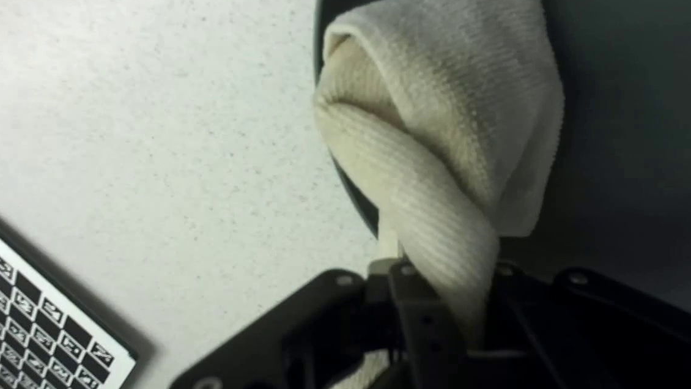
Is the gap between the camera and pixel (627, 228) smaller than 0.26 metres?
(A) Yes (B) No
(A)
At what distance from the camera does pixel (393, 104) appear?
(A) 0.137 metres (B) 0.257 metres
(A)
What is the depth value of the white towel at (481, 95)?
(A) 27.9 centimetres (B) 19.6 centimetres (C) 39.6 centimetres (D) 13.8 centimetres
(D)
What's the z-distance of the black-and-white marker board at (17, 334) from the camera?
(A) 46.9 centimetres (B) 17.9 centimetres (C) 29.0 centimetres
(A)
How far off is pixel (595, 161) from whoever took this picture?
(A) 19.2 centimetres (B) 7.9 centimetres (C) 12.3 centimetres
(A)
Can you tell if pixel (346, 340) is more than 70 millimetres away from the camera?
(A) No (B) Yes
(B)
